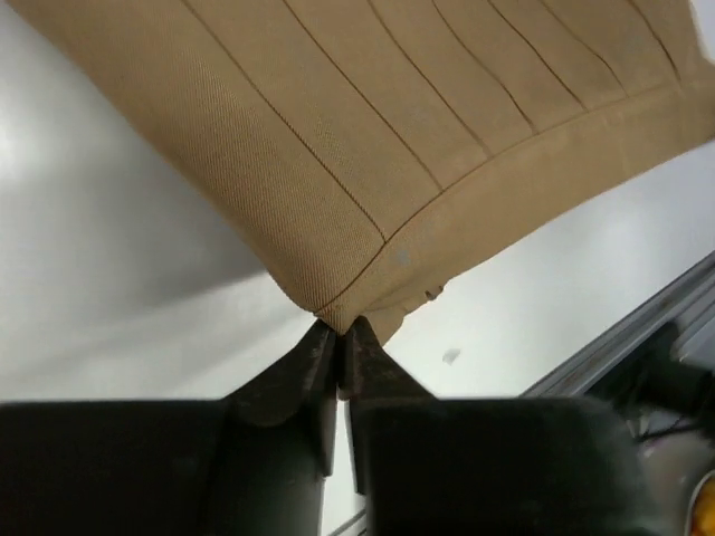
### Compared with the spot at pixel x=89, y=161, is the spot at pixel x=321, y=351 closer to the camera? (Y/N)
Y.

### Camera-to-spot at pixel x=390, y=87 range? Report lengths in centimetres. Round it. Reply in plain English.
The spot at pixel x=390, y=87 lies at roughly 19cm from the camera.

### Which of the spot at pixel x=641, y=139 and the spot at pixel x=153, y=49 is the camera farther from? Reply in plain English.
Given the spot at pixel x=641, y=139 and the spot at pixel x=153, y=49, the farther one from the lens is the spot at pixel x=641, y=139.

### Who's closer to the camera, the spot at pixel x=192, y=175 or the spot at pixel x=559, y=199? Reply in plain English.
Of the spot at pixel x=192, y=175 and the spot at pixel x=559, y=199, the camera is closer to the spot at pixel x=192, y=175.

